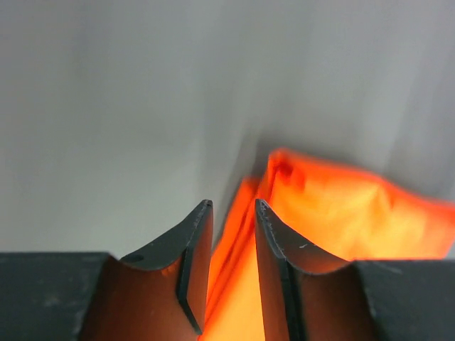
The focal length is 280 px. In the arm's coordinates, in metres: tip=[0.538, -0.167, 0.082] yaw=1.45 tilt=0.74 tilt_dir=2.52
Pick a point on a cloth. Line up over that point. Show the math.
Cloth: pixel (345, 209)
Spot straight below the gripper: (202, 181)
Gap right in the picture ≈ 0.108 m
Gap up in the picture ≈ -0.028 m
Picture right, in the arm's axes = (cos(yaw), sin(yaw)) = (cos(1.45), sin(1.45)) = (0.121, 0.993)
Picture up, in the arm's axes = (-sin(yaw), cos(yaw)) = (-0.993, 0.121)
Move = gap right × picture right + gap up × picture up = 0.108 × (0.121, 0.993) + (-0.028) × (-0.993, 0.121) = (0.041, 0.104) m
Goal = tip + move = (0.538, -0.167) + (0.041, 0.104) = (0.579, -0.063) m
Distance to move = √(0.041² + 0.104²) = 0.112 m
Lined up to begin with (within 0.02 m)? 0.112 ≥ 0.02, so no
